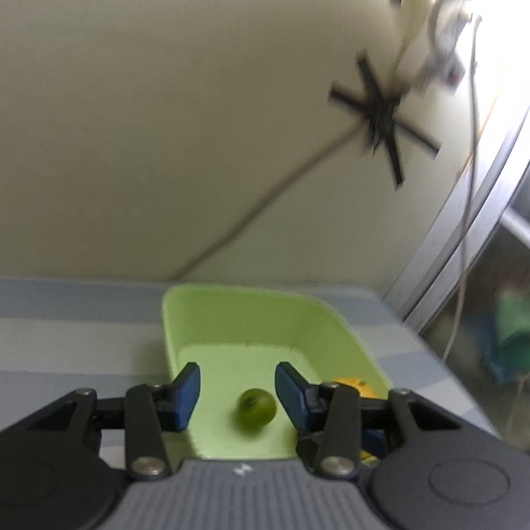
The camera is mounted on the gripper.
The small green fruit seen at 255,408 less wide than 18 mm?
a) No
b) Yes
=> a
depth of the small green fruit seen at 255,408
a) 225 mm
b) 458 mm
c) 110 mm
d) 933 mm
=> a
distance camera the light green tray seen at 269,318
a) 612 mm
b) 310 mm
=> b
